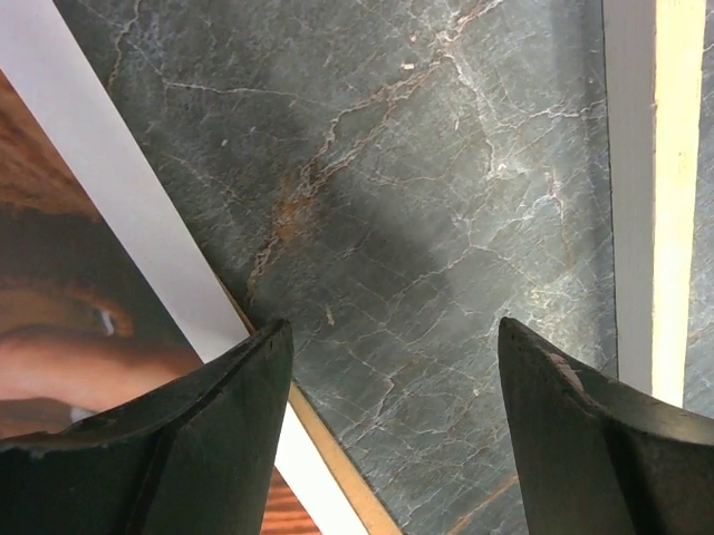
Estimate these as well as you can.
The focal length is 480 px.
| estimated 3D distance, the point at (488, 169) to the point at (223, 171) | 0.077 m |
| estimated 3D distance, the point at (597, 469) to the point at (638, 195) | 0.105 m |
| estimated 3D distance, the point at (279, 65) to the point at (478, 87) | 0.055 m |
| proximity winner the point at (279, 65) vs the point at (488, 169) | The point at (279, 65) |
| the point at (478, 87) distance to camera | 0.133 m |
